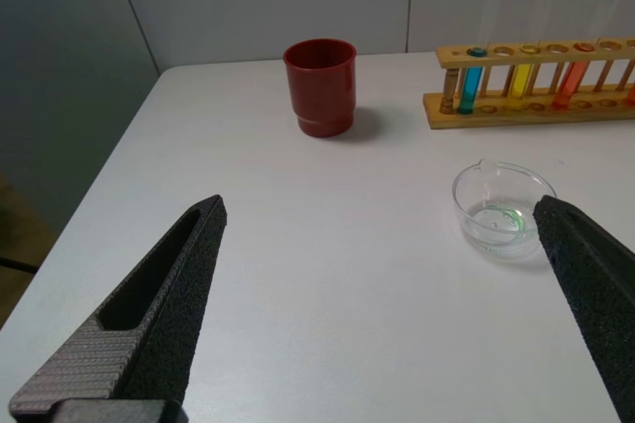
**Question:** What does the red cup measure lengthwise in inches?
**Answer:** 4.5

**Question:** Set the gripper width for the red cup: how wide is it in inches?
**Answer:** 2.9

